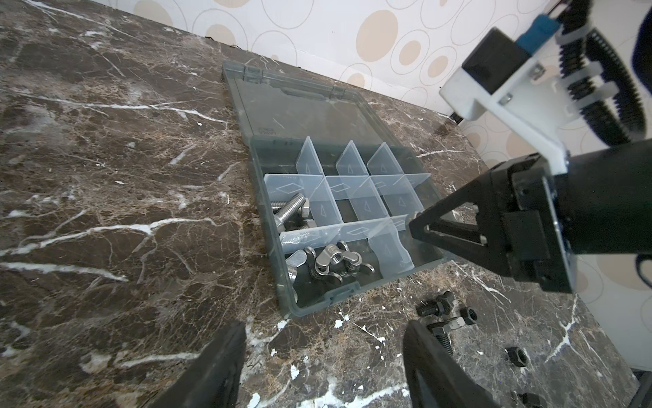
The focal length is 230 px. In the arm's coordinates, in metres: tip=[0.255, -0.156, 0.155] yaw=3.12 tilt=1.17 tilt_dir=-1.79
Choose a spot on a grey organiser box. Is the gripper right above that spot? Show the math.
Grey organiser box: pixel (324, 149)
Spot straight below the gripper: (253, 365)
Gap right in the image ≈ 0.051 m
Gap up in the image ≈ 0.248 m
Image right, in the arm's axes = (cos(yaw), sin(yaw)) = (cos(3.12), sin(3.12)) = (-1.000, 0.022)
Image up, in the arm's axes = (-sin(yaw), cos(yaw)) = (-0.022, -1.000)
Move = gap right × image right + gap up × image up = 0.051 × (-1.000, 0.022) + 0.248 × (-0.022, -1.000) = (-0.056, -0.247) m
Target = tip + move = (0.255, -0.156) + (-0.056, -0.247) = (0.199, -0.403) m
Distance to move = √((-0.056)² + (-0.247)²) = 0.253 m
Lined up (within 0.02 m)? 0.253 ≥ 0.02, so no
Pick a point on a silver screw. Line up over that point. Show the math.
Silver screw: pixel (293, 206)
Spot straight below the gripper: (253, 365)
Gap right in the image ≈ 0.013 m
Gap up in the image ≈ 0.144 m
Image right, in the arm's axes = (cos(yaw), sin(yaw)) = (cos(3.12), sin(3.12)) = (-1.000, 0.022)
Image up, in the arm's axes = (-sin(yaw), cos(yaw)) = (-0.022, -1.000)
Move = gap right × image right + gap up × image up = 0.013 × (-1.000, 0.022) + 0.144 × (-0.022, -1.000) = (-0.016, -0.144) m
Target = tip + move = (0.255, -0.156) + (-0.016, -0.144) = (0.239, -0.300) m
Distance to move = √((-0.016)² + (-0.144)²) = 0.145 m
Lined up before moving (within 0.02 m)? 0.145 ≥ 0.02, so no
